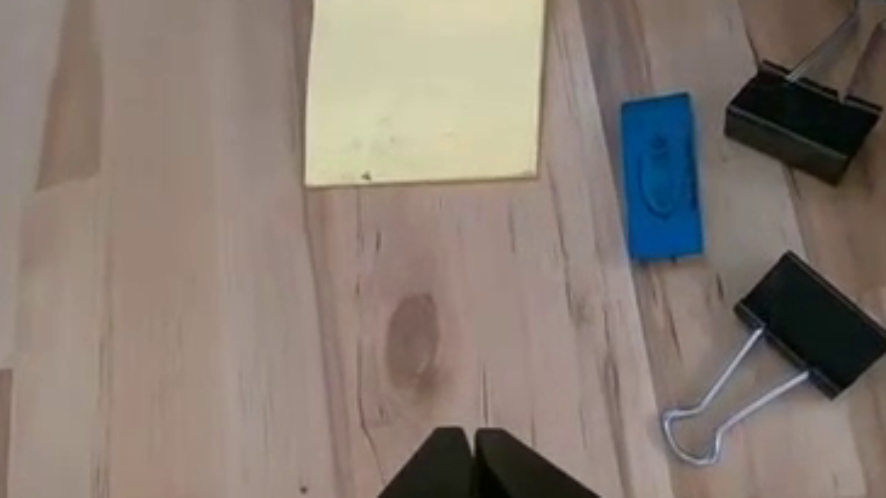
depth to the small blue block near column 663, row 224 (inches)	8.3
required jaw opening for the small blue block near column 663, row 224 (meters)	0.018
